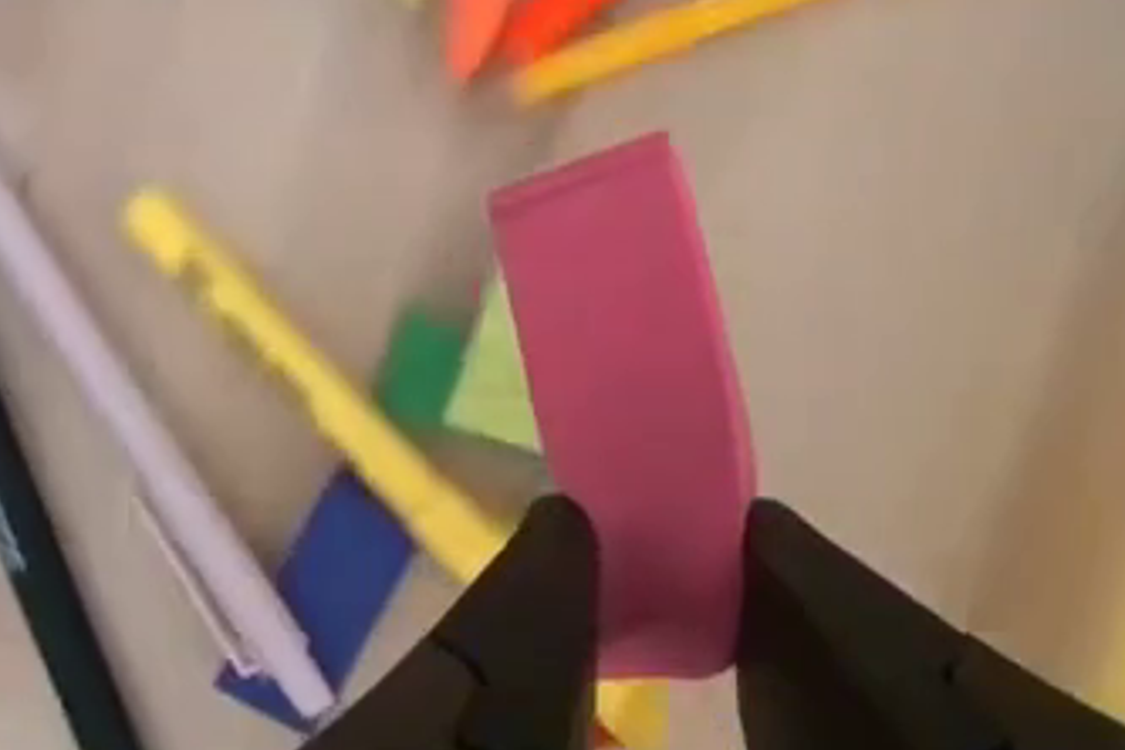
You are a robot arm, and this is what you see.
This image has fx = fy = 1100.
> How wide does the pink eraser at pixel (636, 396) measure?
2.0cm.
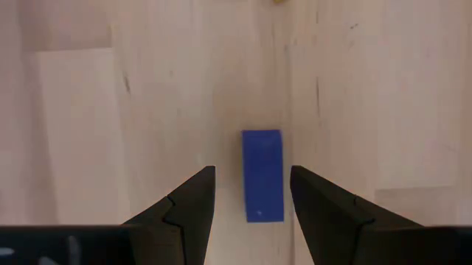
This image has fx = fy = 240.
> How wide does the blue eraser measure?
2.0cm.
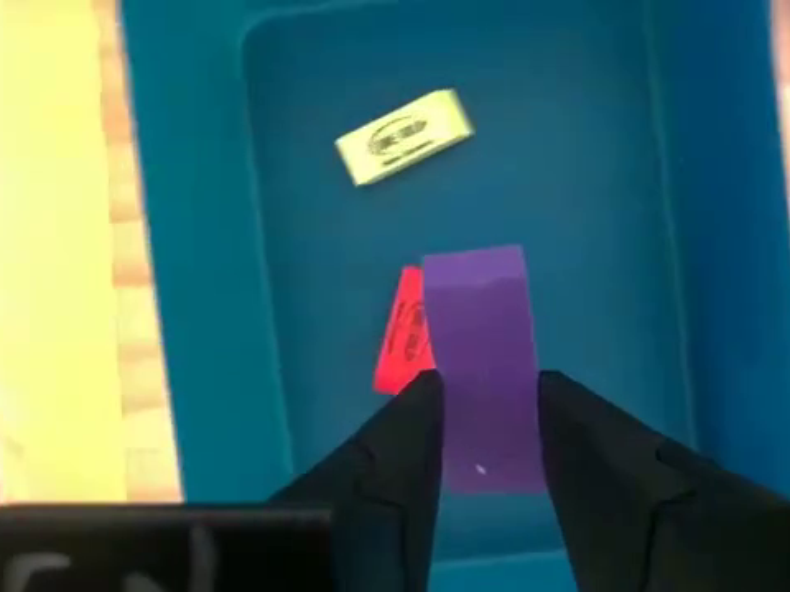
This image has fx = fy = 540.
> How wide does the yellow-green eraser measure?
2.1cm.
